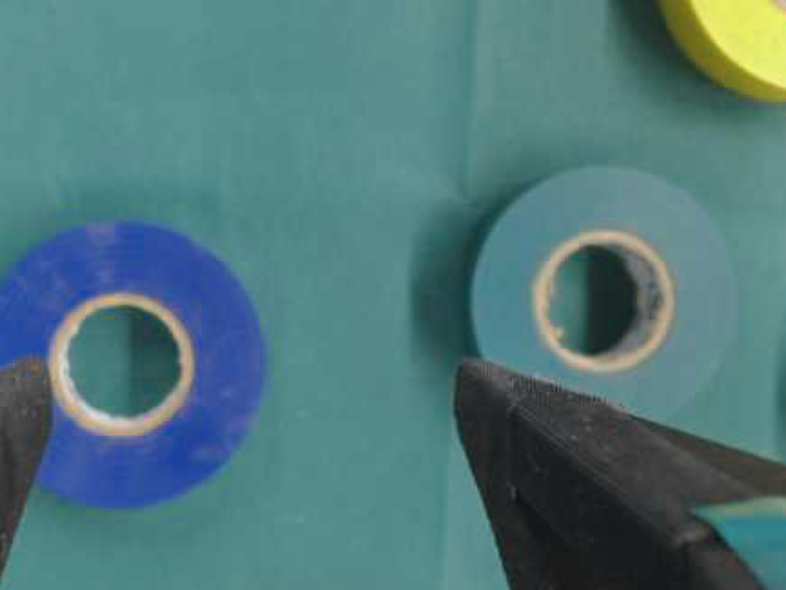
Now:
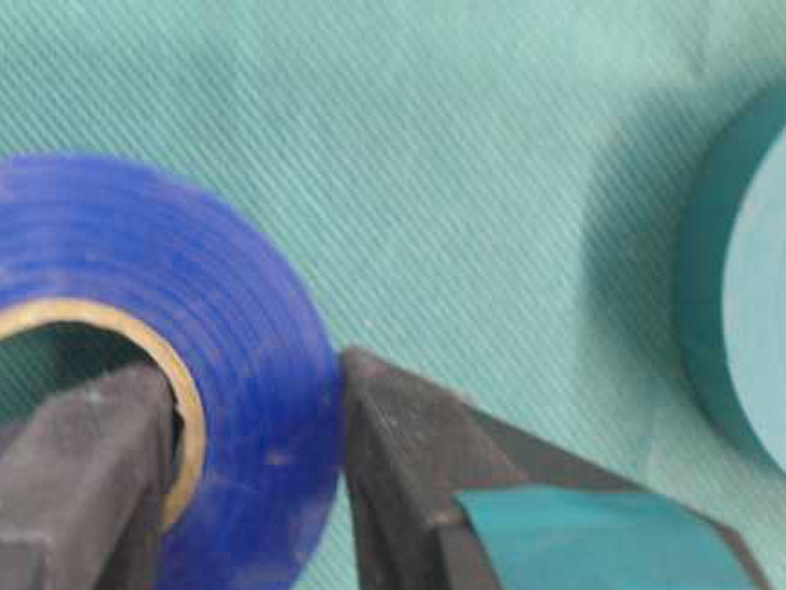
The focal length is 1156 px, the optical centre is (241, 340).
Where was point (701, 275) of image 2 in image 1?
[468, 298]
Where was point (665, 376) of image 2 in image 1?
[458, 356]
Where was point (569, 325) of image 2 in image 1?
[403, 330]
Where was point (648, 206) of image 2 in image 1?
[442, 264]
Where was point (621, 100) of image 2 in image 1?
[424, 210]
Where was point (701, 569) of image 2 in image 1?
on the gripper
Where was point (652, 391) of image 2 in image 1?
[451, 365]
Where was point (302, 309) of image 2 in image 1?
[255, 314]
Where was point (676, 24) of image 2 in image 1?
[450, 169]
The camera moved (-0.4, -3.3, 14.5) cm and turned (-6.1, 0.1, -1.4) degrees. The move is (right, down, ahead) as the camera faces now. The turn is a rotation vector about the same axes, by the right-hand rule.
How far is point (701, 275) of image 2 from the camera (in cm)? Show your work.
Same point in image 1: (468, 298)
Lens distortion: small
Without the rotation = (468, 298) rotated by (6.1, -0.1, 1.4) degrees = (470, 179)
Shift in x = 470 - 701 = -231 px
Pixels from centre = 470 - 241 = 229 px
Depth = (focal length * move right - pixels from centre * move ahead) / shift = (1156 * (-0.4) - 229 * 14.5) / (-231) = (-462.4 - 3320.5) / (-231) = -3782.9 / (-231) = 16.4 cm
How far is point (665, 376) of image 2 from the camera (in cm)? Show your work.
Same point in image 1: (458, 356)
Lens distortion: small
Without the rotation = (458, 356) rotated by (6.1, -0.1, 1.4) degrees = (458, 238)
Shift in x = 458 - 665 = -207 px
Pixels from centre = 458 - 241 = 217 px
Depth = (focal length * move right - pixels from centre * move ahead) / shift = (1156 * (-0.4) - 217 * 14.5) / (-207) = (-462.4 - 3146.5) / (-207) = -3608.9 / (-207) = 17.4 cm
